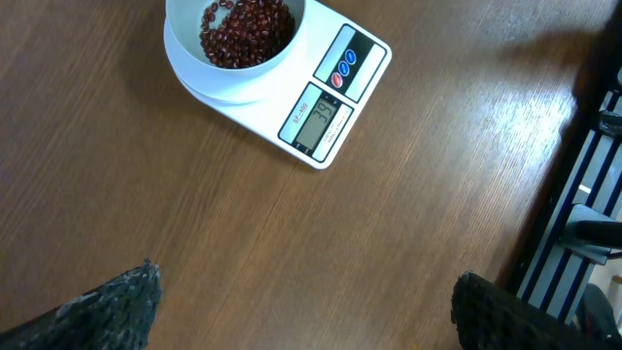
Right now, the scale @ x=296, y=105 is 25.4cm from the gripper tips.
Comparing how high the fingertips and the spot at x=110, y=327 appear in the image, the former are higher.
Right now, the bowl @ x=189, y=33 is 28.6cm from the gripper tips.
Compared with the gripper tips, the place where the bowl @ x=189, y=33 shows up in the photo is higher.
